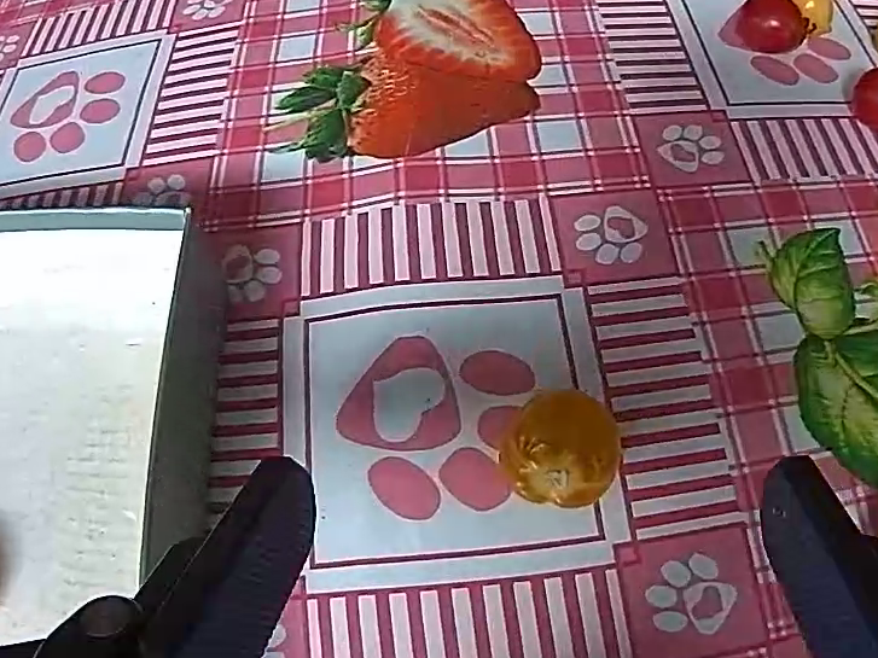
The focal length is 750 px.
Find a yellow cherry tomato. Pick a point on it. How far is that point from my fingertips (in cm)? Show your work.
Where the fingertips would meet: pixel (537, 464), depth ≈ 13.1 cm
Yellow cherry tomato: pixel (562, 444), depth ≈ 14.4 cm
Ahead = object depth - fingertip depth = 14.4 - 13.1 = 1.3 cm
Right of the fingertips ≈ 0.5 cm
Down from the fingertips ≈ 0.0 cm
Straight-line distance = sqrt(ahead^2 + right^2 + down^2) = sqrt(1.3^2 + 0.5^2 + 0.0^2) = 1.4 cm
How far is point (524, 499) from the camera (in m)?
0.158
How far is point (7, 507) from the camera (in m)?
0.142
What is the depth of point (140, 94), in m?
0.220
